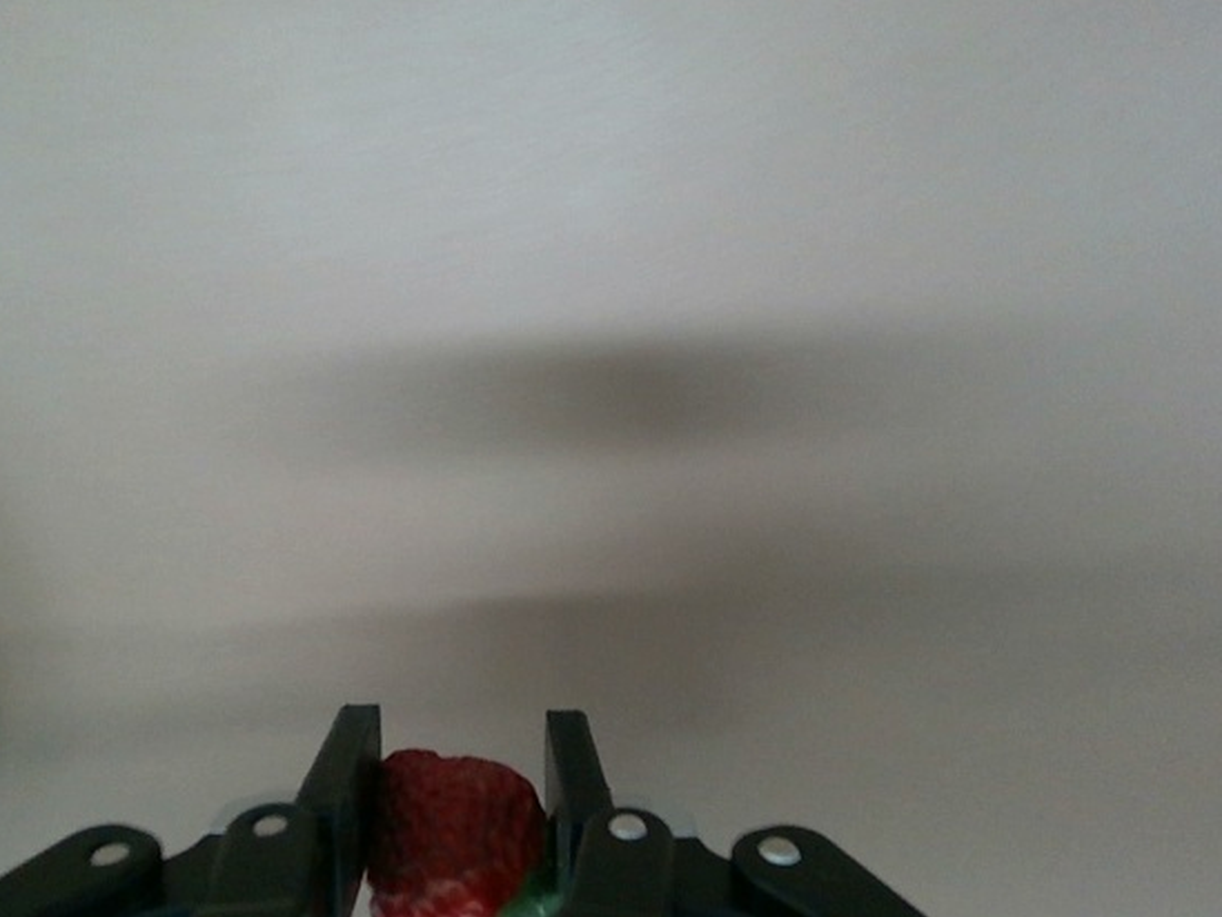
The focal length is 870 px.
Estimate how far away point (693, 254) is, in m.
0.219
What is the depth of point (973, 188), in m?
0.209
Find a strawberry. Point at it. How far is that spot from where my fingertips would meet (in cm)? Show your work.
Where the fingertips would meet: pixel (462, 756), depth ~ 16.4 cm
Strawberry: pixel (457, 822), depth ~ 13.5 cm
Forward = object depth - fingertip depth = 13.5 - 16.4 = -2.9 cm
Right of the fingertips ~ 0.1 cm
Down from the fingertips ~ 0.0 cm
Total distance = sqrt(forward**2 + right**2 + down**2) = sqrt((-2.9)**2 + 0.1**2 + 0.0**2) = 2.9 cm
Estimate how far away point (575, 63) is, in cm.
21.1
